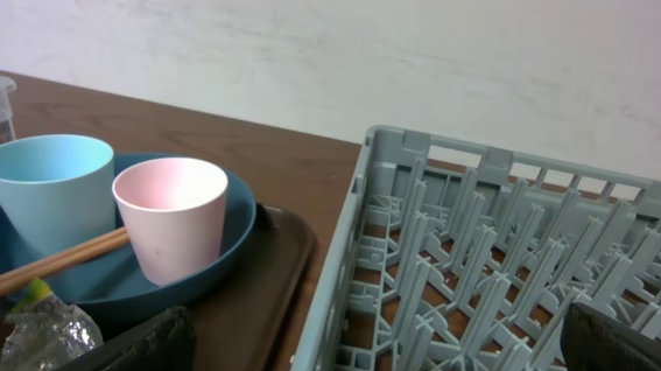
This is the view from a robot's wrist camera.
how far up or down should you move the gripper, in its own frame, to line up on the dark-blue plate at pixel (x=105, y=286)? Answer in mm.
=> 107 mm down
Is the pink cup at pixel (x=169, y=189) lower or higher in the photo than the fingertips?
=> Higher
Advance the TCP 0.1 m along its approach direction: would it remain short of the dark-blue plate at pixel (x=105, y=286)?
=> Yes
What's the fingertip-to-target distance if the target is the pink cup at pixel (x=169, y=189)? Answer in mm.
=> ~266 mm
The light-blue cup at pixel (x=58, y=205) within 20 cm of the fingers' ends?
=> No
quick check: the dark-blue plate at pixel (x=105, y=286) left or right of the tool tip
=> Left
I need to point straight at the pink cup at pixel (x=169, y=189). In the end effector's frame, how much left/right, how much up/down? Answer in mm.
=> 162 mm left and 48 mm down
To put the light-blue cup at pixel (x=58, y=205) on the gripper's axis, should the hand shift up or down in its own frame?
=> Down
